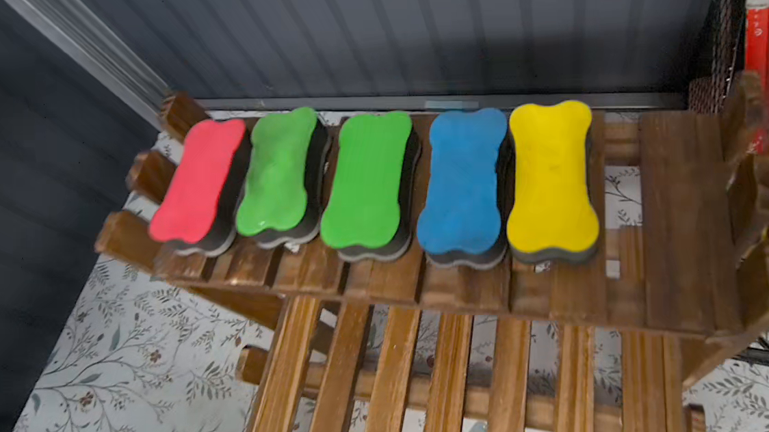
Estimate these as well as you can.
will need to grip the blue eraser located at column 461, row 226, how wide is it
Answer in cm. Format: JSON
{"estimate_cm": 3.2}
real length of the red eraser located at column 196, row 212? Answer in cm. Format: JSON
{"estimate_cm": 7.0}
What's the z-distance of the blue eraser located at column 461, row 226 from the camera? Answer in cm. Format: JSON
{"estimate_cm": 20.0}
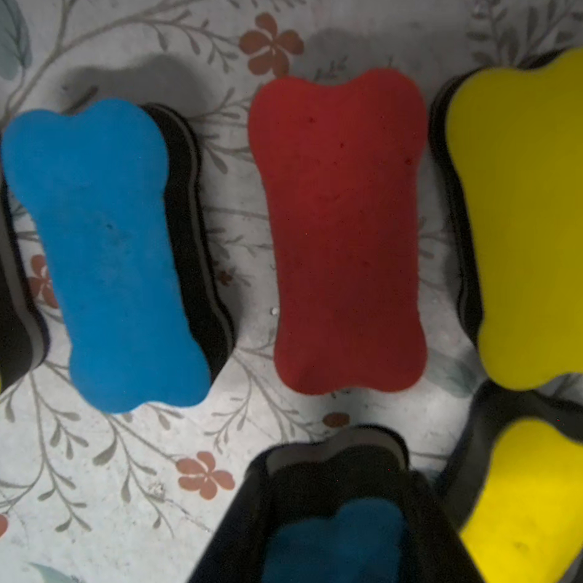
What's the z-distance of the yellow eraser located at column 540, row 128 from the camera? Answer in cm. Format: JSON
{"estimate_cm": 8.6}
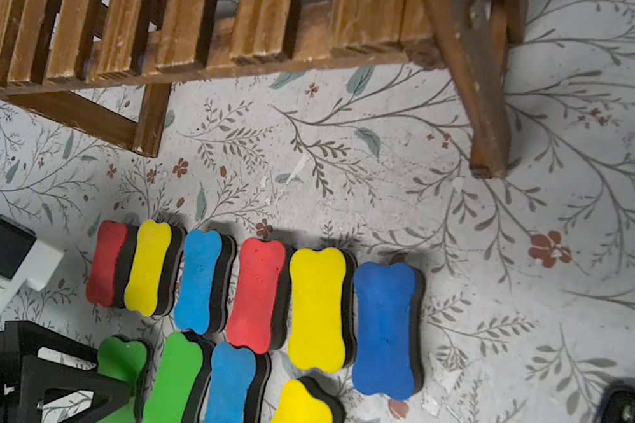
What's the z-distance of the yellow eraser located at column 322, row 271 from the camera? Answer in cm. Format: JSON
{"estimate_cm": 27.2}
